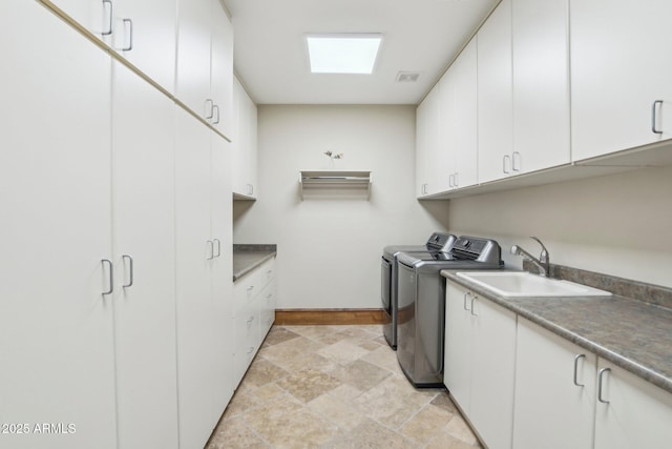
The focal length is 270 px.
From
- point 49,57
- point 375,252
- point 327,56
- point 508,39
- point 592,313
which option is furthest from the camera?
point 375,252

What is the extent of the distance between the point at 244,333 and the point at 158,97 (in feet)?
5.56

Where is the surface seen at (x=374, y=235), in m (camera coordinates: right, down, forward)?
(0.47, 0.13, 3.38)

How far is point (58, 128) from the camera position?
0.66 m

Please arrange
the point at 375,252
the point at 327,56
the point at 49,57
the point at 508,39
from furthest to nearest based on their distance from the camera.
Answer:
1. the point at 375,252
2. the point at 327,56
3. the point at 508,39
4. the point at 49,57

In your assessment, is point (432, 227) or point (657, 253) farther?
point (432, 227)

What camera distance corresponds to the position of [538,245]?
73.9 inches

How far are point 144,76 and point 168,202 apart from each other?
46cm

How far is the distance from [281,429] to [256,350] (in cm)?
96

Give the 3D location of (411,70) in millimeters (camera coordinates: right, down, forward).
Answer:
(688, -1405, 2516)

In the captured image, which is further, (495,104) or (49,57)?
(495,104)

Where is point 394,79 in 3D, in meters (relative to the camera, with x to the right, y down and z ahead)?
(0.57, -1.41, 2.67)

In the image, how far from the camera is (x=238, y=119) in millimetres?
2592

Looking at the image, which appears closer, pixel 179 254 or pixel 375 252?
pixel 179 254

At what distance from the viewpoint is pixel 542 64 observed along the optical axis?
1307 millimetres

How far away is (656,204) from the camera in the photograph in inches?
47.5

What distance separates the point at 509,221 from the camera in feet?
7.17

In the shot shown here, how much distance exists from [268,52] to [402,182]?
1991 millimetres

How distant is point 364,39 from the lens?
82.7 inches

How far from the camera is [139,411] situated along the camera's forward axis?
3.10 ft

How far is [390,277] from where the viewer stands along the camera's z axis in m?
2.76

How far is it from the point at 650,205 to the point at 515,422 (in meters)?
1.14

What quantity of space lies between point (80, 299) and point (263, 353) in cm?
214
